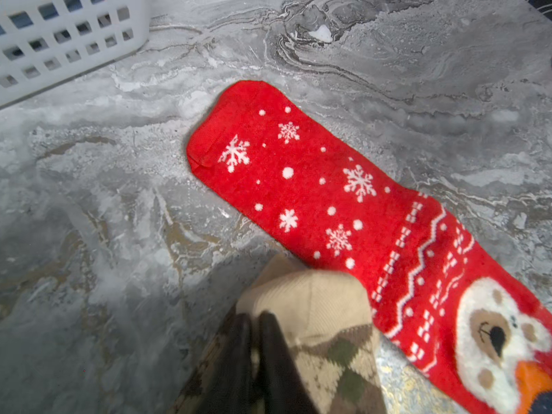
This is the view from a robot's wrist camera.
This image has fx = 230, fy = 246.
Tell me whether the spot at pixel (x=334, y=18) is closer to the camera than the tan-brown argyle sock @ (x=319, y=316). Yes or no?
no

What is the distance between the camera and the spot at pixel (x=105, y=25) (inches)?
approximately 4.7 in

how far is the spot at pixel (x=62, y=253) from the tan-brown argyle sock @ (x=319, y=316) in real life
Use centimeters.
approximately 12.0 cm

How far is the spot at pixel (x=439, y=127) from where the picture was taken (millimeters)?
approximately 188 mm

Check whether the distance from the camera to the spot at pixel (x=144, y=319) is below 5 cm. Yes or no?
no

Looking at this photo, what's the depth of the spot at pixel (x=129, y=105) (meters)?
approximately 0.131 m

